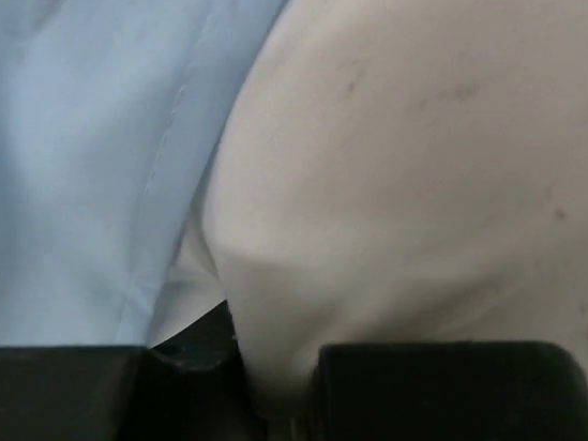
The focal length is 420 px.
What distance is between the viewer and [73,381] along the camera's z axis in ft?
0.106

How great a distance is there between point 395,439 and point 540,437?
0.010m

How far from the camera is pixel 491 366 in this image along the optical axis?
0.032 metres

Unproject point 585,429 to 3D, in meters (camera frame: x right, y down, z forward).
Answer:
(0.021, 0.015, 0.030)

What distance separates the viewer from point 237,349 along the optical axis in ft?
0.245

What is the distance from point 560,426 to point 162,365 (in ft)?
0.104

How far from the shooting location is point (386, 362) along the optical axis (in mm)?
32

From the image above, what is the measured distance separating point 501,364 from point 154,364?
0.092 ft

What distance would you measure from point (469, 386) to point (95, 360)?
29 mm

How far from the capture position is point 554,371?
32 millimetres

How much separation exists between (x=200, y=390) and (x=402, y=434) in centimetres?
2.5

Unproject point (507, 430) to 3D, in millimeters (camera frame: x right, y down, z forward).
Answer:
(15, 15, 29)

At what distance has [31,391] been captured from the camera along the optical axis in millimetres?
32

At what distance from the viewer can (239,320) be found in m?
0.091

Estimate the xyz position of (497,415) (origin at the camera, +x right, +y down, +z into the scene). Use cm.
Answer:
(1.5, 1.4, 3.0)

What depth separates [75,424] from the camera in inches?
1.19

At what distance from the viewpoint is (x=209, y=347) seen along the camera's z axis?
0.248 ft
